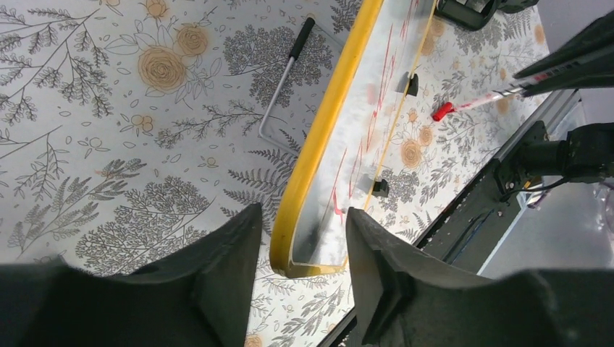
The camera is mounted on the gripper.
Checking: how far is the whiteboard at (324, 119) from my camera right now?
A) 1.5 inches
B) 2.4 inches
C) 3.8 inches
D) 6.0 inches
C
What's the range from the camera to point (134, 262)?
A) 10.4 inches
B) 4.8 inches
A
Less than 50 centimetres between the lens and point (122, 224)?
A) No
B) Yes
B
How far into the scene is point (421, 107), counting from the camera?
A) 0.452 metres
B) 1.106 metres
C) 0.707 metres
A
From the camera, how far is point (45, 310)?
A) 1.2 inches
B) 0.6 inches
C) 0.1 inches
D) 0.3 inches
A
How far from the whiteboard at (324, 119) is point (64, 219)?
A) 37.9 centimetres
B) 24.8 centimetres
B
